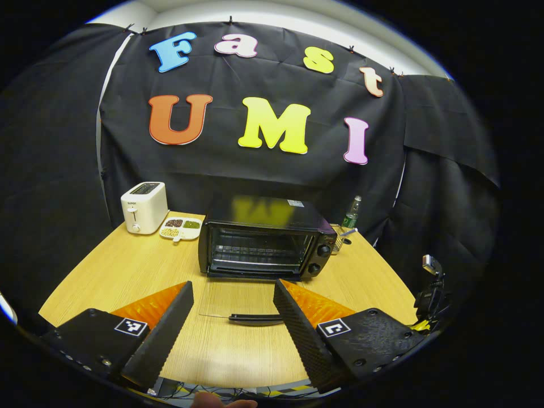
Point <212, 198> and point <191, 257>: which of them is farther from the lens?

Of the pair point <212, 198> and point <191, 257>, the one farther out is point <212, 198>.

Where along the depth axis is the divided snack dish at <182, 228>, counting from the camera? [mm]

The image puts the divided snack dish at <182, 228> at a depth of 567 millimeters.

The white toaster at <144, 207> — depth? [mm]

The white toaster at <144, 207> is at a depth of 459 millimeters.

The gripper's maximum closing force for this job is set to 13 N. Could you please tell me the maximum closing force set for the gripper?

The maximum closing force is set to 13 N.

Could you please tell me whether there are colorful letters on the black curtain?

Yes, there are colorful letters on the black curtain.

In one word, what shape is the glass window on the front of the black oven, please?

Rectangular

Taking depth into account, what's the distance between the divided snack dish at <182, 228> and the white toaster at <144, 207>? [mm]

The 3D distance between the divided snack dish at <182, 228> and the white toaster at <144, 207> comes to 159 millimeters.

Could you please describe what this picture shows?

A fisheye view shows a gripper with two jaws over a wooden table holding a toaster, a divided dish, a toaster oven and a bottle, with colorful letters on a black curtain behind.

